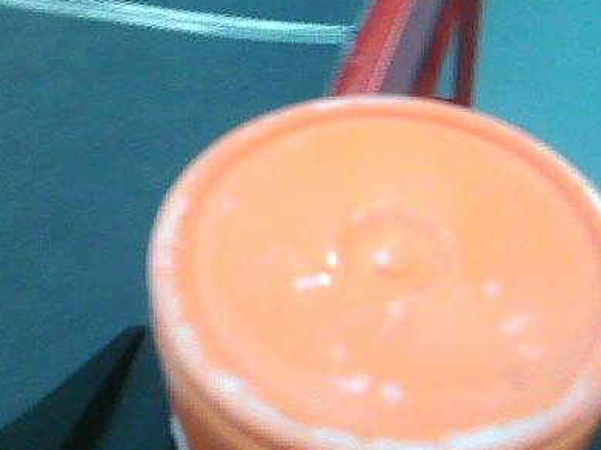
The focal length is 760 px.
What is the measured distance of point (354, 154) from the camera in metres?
0.095

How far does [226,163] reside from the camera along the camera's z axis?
0.306 feet

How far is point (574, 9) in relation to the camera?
84.41 inches

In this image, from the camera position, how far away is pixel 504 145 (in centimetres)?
9.4

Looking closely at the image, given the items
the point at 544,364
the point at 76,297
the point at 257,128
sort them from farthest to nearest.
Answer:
the point at 76,297, the point at 257,128, the point at 544,364

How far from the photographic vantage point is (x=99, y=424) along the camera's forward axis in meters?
0.096

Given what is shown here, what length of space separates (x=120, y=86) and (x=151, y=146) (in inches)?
3.14

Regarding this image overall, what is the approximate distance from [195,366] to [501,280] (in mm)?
34

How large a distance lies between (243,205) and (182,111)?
0.479 metres

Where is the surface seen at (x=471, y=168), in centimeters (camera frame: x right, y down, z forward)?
(2.1, -0.7, 9.3)

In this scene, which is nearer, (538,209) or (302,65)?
(538,209)

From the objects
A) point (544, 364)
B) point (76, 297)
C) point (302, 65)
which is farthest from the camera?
point (302, 65)

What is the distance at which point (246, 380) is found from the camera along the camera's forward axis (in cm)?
7.5

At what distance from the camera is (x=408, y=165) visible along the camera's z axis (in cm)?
9.4

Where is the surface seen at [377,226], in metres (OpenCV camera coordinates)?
(0.009, 0.000, 0.089)

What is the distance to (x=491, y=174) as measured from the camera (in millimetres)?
92

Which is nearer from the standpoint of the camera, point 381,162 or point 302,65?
point 381,162

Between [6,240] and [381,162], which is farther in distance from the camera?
[6,240]

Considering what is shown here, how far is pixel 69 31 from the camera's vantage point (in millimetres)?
632

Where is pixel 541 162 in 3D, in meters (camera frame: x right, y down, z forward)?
(0.030, -0.008, 0.093)

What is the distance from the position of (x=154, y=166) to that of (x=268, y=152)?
0.432 metres

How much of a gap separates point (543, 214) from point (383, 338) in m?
0.026
